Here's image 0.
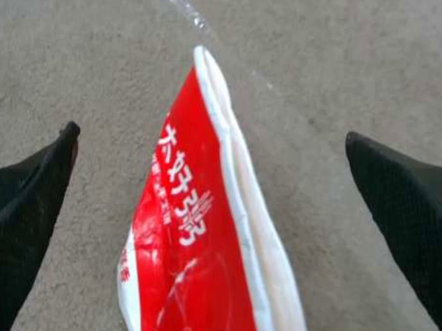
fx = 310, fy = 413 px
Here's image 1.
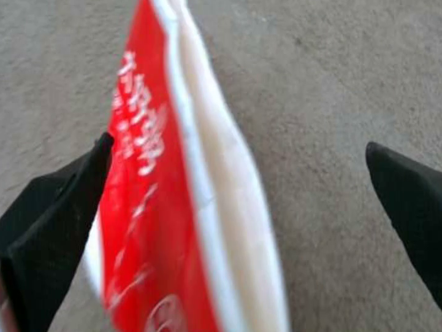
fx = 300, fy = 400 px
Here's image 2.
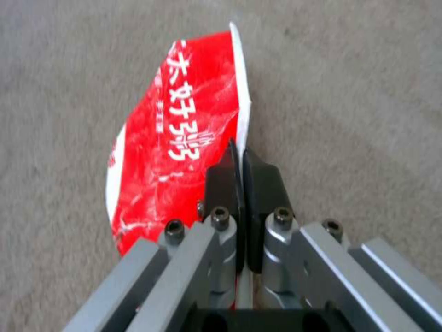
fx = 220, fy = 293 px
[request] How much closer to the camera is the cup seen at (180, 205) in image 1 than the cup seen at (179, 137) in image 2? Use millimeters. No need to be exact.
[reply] 25 mm
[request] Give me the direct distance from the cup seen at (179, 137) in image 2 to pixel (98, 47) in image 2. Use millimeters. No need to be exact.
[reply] 144 mm
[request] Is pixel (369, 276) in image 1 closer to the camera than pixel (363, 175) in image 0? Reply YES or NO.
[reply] NO
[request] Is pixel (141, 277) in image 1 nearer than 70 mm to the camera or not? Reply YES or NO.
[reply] NO
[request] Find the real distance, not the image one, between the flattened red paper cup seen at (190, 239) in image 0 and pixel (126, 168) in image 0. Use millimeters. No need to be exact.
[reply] 88 mm
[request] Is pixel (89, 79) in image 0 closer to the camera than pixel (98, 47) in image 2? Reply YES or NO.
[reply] NO
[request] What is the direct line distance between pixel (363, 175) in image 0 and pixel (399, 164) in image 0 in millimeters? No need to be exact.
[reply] 19 mm
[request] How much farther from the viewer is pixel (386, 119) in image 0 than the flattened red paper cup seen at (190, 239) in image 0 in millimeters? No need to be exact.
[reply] 134 mm
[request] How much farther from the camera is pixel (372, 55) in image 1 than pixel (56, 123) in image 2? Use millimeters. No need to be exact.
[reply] 61 mm
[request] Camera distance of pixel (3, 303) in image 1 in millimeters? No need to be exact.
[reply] 65 mm
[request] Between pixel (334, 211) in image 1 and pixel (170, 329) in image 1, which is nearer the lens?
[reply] pixel (170, 329) in image 1
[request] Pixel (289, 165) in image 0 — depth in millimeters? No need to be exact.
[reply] 269 mm
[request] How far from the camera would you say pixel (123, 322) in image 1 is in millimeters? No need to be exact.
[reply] 128 mm
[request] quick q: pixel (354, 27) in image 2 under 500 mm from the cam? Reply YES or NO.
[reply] YES
